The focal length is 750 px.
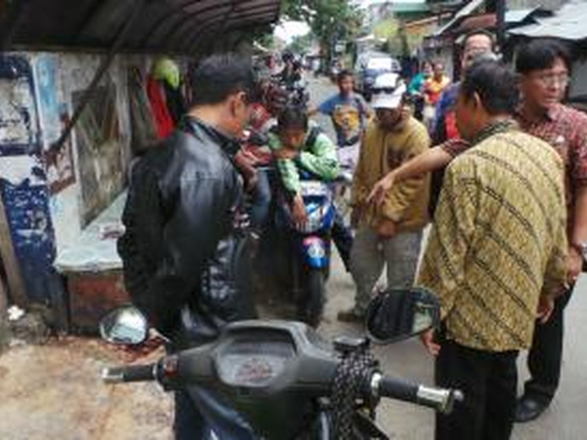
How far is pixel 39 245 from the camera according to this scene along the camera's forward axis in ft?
15.8

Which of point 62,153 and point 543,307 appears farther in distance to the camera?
point 62,153

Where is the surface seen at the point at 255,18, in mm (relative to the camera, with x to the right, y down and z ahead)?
(-669, -3554, 13149)

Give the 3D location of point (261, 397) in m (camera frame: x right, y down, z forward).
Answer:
(-0.07, 0.36, 1.53)

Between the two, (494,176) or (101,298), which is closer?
(494,176)

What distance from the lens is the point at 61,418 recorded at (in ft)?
13.1

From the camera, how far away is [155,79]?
886cm

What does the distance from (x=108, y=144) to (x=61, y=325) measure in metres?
2.27

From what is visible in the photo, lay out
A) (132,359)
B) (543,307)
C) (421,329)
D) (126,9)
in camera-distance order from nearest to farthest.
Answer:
(421,329) → (543,307) → (132,359) → (126,9)

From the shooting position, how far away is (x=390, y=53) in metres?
37.8

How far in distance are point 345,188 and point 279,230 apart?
1.27 metres

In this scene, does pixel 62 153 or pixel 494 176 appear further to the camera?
pixel 62 153

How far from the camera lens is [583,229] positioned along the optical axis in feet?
11.8

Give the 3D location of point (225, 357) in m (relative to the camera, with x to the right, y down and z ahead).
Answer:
(-0.15, 0.29, 1.60)

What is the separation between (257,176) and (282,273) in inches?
67.3

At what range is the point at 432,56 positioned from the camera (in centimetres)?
2830

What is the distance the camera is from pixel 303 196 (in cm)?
494

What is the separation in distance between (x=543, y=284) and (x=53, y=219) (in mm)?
3146

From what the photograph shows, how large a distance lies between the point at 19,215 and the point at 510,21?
546 inches

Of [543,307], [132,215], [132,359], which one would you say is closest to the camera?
[132,215]

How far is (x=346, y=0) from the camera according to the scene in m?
39.2

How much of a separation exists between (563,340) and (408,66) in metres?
28.5

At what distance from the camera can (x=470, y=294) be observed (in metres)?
2.82
